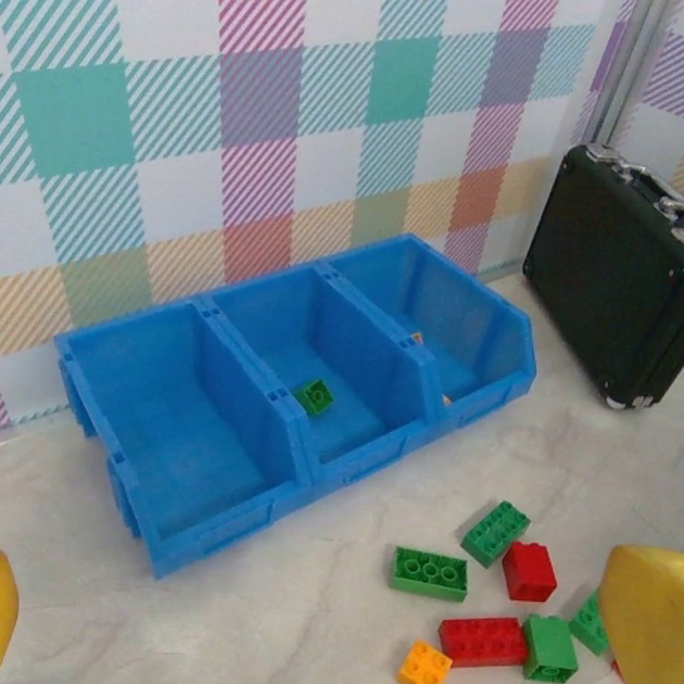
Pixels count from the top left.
If something struck the blue plastic three-part bin at (182, 386) on its left as seen in the photo, would the blue plastic three-part bin at (182, 386) move toward the edge or the middle of the frame?
A) the edge
B) the middle
-> B)
Along a one-metre shelf, which could you line up fewer of, end to end: the green brick at (420, 572) or the blue plastic three-part bin at (182, 386)?
A) the green brick
B) the blue plastic three-part bin
-> B)
Stitching this image onto the left end of a panorama, would the blue plastic three-part bin at (182, 386) sit nearer the stitch line than the far edge?
A) no
B) yes
-> A)
